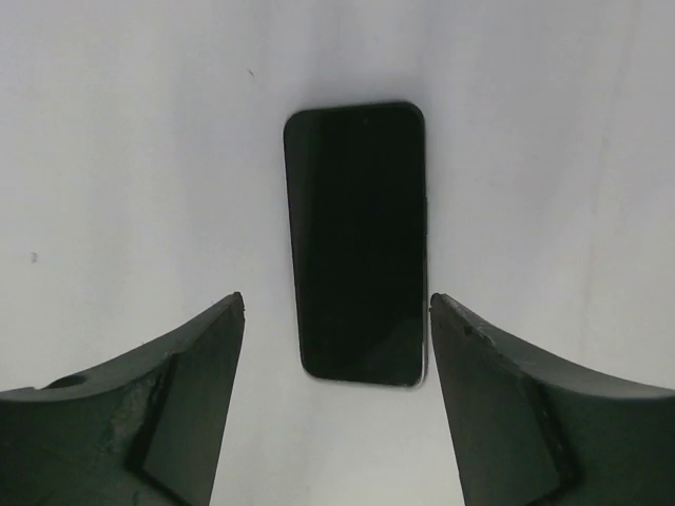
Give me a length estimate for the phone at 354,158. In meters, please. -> around 0.144 meters
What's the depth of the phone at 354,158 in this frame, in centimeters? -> around 20.0 centimeters
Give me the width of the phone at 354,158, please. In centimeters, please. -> around 6.9 centimeters
